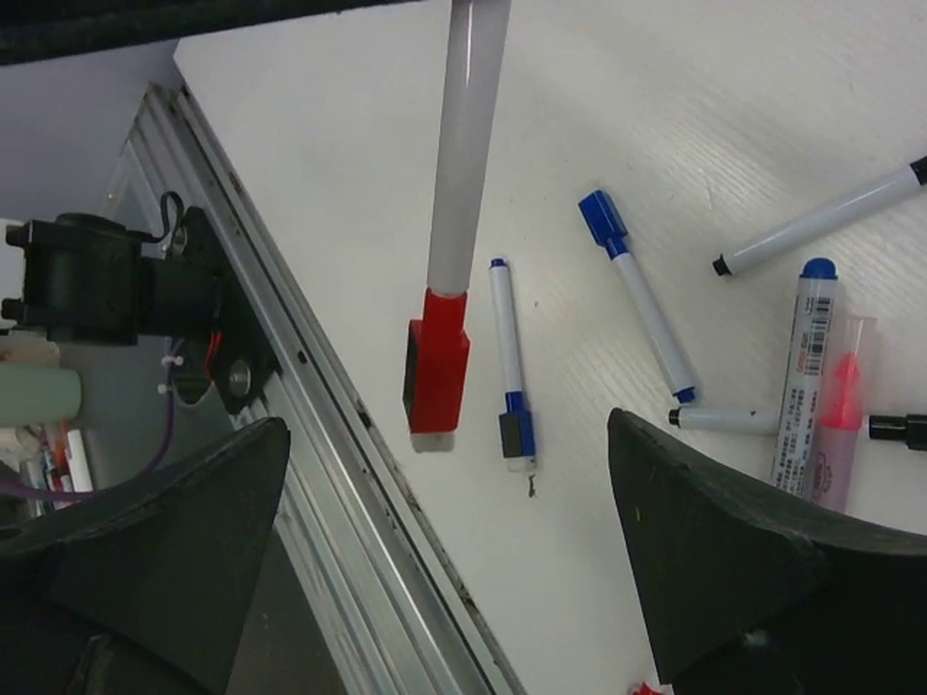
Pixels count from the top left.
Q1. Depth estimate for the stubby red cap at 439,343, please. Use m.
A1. 0.13 m

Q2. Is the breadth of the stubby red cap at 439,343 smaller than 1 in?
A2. yes

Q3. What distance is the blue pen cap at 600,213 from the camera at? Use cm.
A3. 26 cm

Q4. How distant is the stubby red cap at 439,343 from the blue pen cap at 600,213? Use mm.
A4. 160 mm

